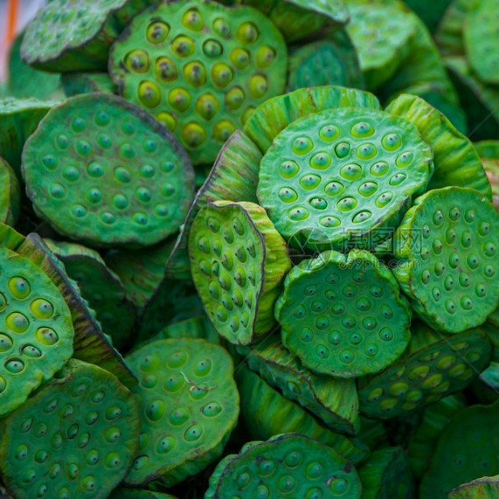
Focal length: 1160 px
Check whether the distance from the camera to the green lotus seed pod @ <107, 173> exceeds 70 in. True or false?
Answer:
False.
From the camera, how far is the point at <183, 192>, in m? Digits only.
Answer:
0.688
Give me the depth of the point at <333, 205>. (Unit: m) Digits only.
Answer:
0.616
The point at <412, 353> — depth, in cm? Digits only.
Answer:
62.5
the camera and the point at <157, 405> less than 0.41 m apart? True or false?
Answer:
False.
